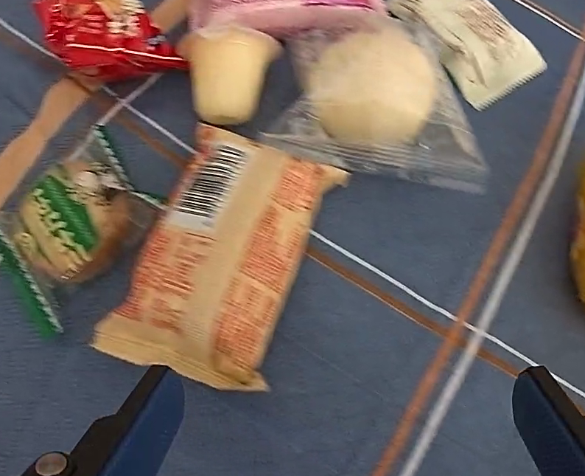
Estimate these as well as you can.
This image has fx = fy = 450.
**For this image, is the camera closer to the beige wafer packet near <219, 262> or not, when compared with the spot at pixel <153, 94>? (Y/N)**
Y

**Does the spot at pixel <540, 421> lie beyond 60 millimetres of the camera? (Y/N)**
Y

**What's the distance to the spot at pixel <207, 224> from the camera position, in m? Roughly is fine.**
0.16 metres

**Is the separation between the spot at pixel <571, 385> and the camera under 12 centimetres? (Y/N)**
N

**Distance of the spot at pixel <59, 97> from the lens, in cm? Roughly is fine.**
22 centimetres

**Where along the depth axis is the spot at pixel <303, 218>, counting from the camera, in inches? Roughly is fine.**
7 inches

